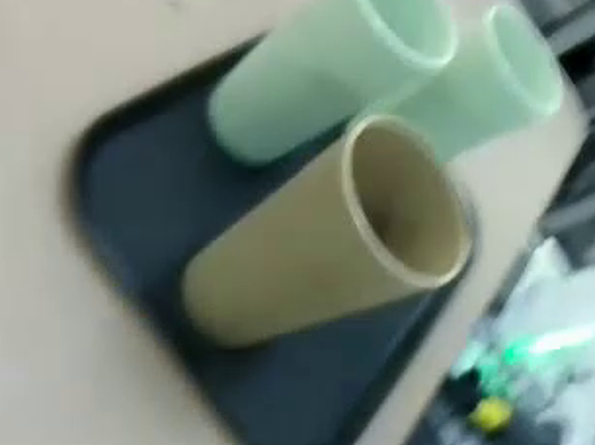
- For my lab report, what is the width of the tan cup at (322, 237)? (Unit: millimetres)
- I'd put it at 75 millimetres.
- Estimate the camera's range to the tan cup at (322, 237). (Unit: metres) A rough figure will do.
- Roughly 0.32 metres.
